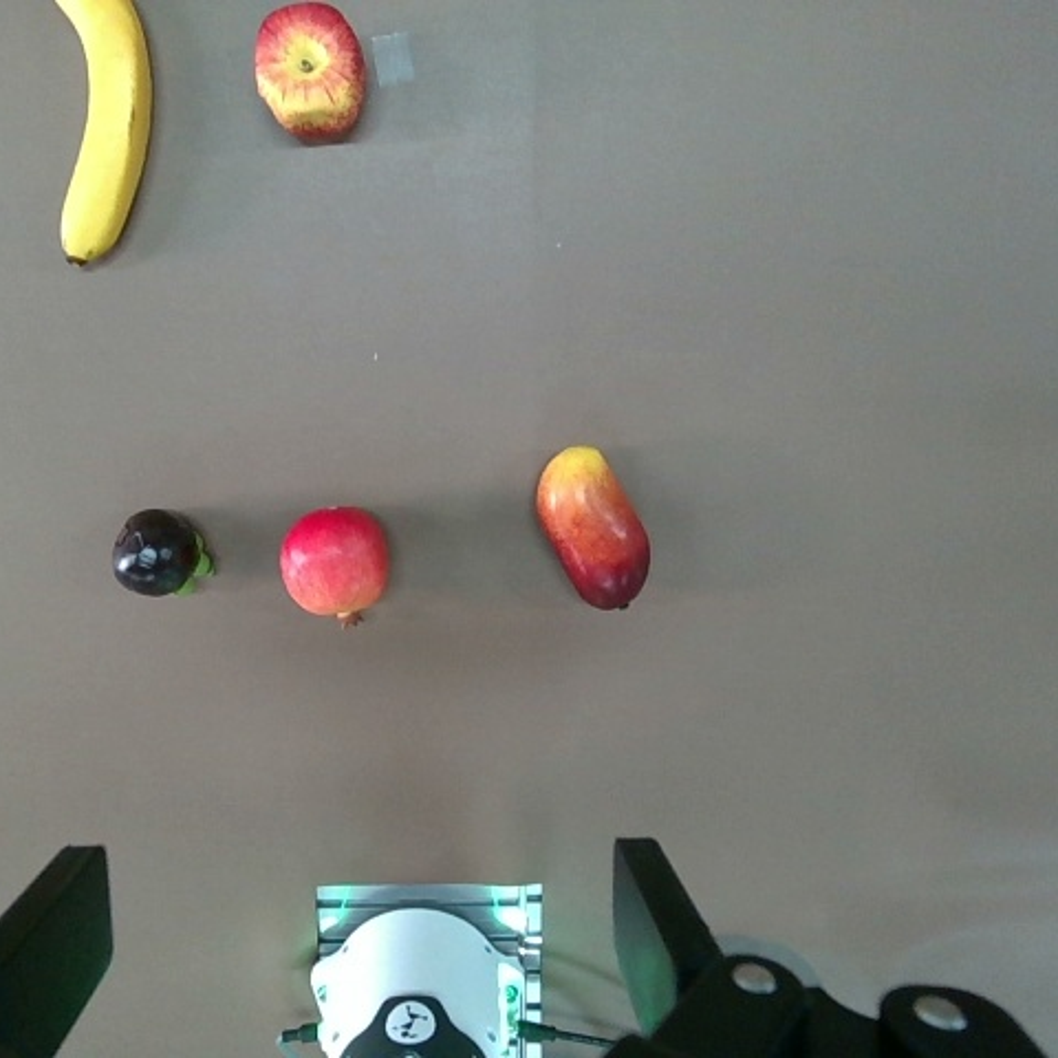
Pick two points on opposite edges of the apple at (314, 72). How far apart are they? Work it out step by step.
True span ≈ 6.4 cm
Endpoints: (256, 72), (364, 72)
Apparent span = 364 - 256 = 108 px
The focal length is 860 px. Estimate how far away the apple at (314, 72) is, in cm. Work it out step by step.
Distance = focal length * true span / apparent span = 860 * 6.4 / 108 = 51.0 cm
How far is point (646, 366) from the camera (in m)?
0.606
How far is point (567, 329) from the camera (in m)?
0.600
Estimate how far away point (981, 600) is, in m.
0.652
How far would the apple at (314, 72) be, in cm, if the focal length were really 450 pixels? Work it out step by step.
Distance = focal length * true span / apparent span = 450 * 6.4 / 108 = 26.7 cm
